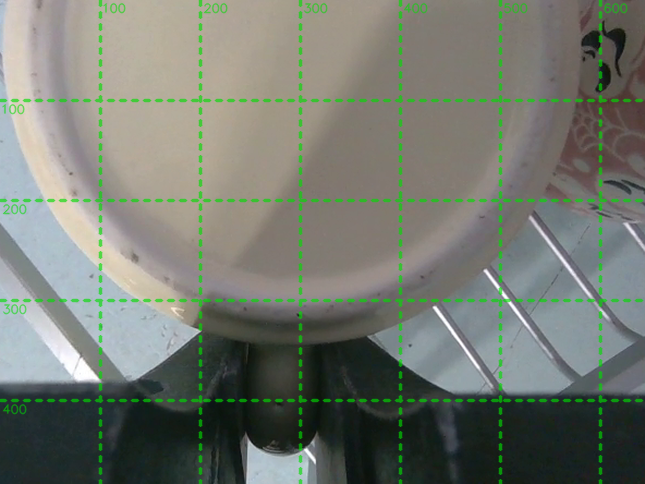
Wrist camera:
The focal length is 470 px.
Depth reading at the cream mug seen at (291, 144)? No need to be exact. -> approximately 8 centimeters
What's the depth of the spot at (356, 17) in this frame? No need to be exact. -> approximately 8 centimeters
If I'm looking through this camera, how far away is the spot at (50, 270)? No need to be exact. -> approximately 22 centimeters
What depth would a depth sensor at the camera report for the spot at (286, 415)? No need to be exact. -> approximately 10 centimeters
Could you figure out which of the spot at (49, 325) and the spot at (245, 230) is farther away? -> the spot at (49, 325)
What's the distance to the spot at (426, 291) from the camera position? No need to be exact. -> approximately 9 centimeters
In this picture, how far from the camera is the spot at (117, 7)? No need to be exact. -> approximately 8 centimeters
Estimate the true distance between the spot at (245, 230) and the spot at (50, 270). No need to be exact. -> approximately 18 centimeters
